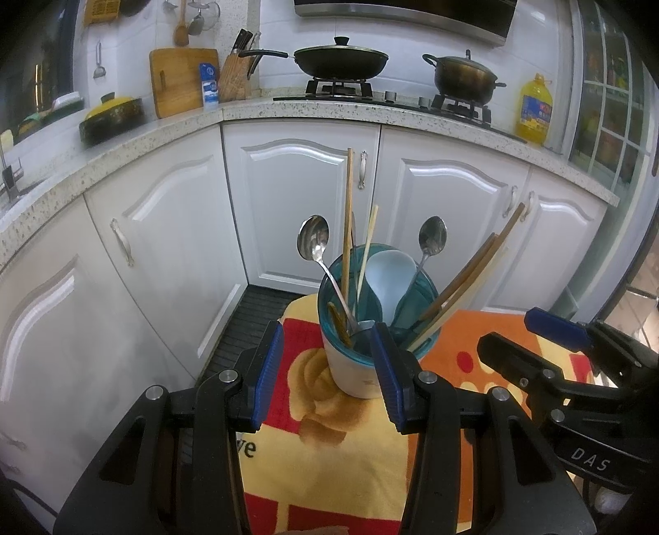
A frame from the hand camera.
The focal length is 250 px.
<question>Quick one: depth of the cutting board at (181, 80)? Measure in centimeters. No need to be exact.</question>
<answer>About 62 centimeters from the camera.</answer>
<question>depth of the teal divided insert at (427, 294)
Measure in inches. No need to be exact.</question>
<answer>10 inches from the camera.</answer>
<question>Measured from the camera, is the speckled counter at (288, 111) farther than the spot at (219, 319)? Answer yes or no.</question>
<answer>No</answer>
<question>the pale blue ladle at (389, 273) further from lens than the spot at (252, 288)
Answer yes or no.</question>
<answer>No</answer>
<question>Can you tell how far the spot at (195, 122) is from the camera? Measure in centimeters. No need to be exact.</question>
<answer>About 47 centimeters.</answer>
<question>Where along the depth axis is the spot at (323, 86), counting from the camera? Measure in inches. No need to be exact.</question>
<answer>Somewhere near 28 inches.</answer>
